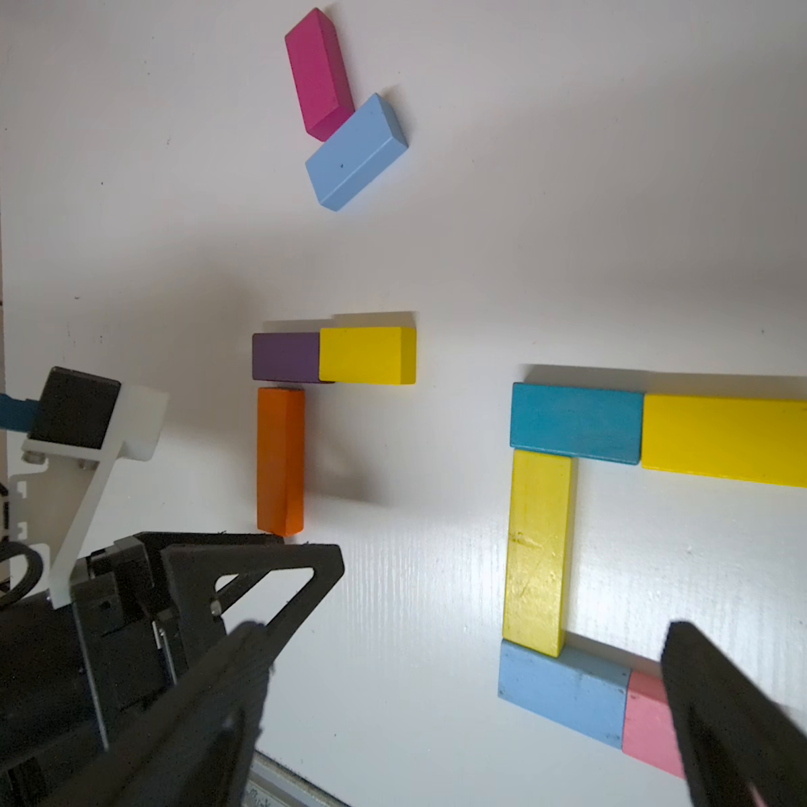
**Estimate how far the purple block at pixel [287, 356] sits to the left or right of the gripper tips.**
109 mm to the left.

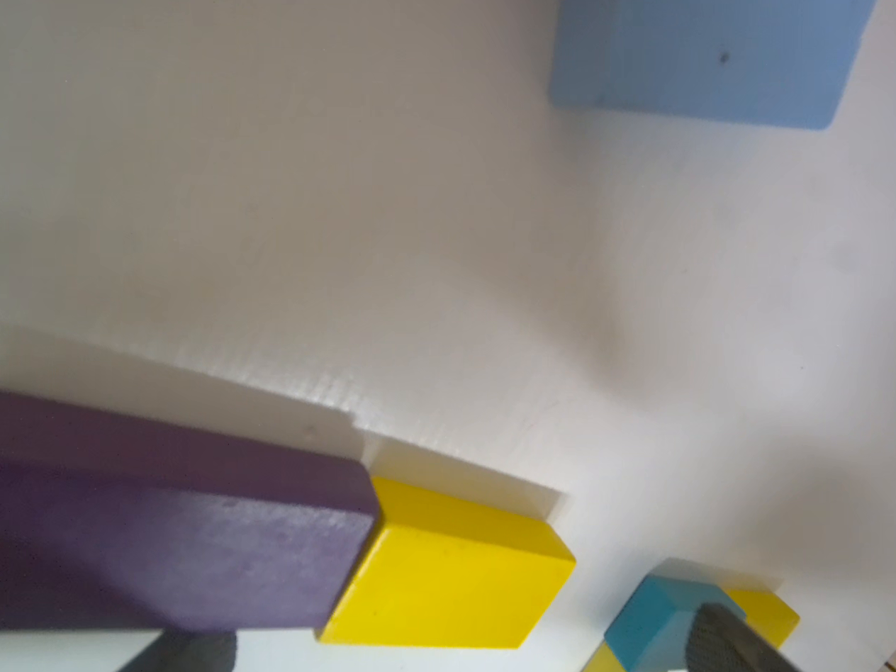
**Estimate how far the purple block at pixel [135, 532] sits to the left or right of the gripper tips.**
48 mm to the left.

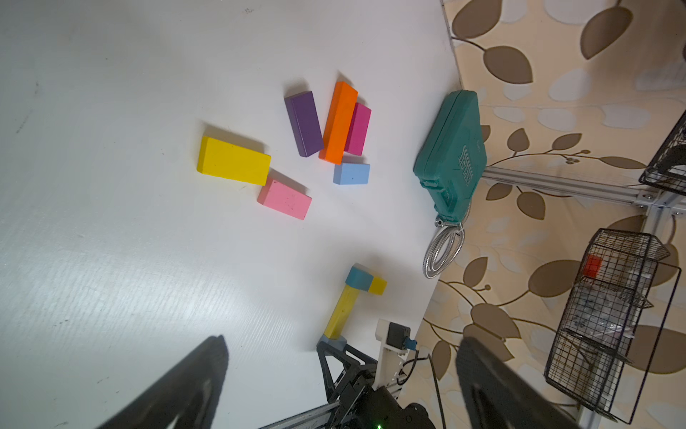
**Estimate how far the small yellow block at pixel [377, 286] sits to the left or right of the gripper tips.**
70 mm to the right.

